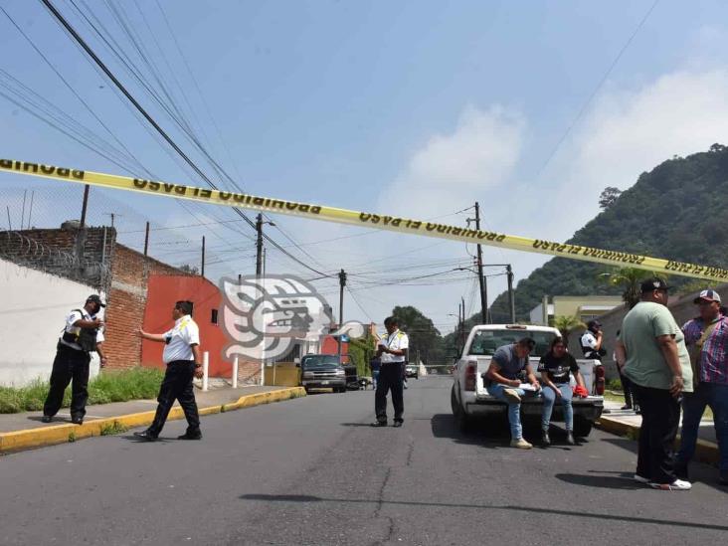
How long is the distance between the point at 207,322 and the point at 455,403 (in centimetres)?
1654

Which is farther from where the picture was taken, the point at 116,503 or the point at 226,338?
the point at 226,338

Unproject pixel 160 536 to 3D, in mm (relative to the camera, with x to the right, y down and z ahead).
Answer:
(-1231, 1595, 3951)

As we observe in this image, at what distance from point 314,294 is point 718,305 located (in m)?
38.4

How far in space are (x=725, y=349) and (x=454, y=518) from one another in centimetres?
312

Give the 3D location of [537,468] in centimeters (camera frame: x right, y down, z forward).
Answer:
(171, 193, 645)

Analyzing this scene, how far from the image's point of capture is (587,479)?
233 inches

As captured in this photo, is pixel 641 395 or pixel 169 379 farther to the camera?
pixel 169 379

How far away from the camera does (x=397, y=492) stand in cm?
518

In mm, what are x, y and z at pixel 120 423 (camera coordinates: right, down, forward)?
(-3418, 2111, 9180)

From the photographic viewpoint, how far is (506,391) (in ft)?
26.0

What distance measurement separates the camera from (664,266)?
940 centimetres

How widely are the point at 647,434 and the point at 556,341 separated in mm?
2872

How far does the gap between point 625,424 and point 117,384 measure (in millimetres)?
9331

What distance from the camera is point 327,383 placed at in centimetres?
2473

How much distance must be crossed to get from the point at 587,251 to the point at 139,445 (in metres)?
6.42

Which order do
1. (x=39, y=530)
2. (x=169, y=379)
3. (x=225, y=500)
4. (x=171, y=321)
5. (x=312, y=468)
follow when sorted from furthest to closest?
1. (x=171, y=321)
2. (x=169, y=379)
3. (x=312, y=468)
4. (x=225, y=500)
5. (x=39, y=530)

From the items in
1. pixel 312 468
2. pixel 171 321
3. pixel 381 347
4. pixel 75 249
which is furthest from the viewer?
pixel 171 321

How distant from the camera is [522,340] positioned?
8125 mm

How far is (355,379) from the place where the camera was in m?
28.4

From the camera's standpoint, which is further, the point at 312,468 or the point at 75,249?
the point at 75,249

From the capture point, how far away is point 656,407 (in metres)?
5.51

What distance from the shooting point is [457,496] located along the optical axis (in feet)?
16.7
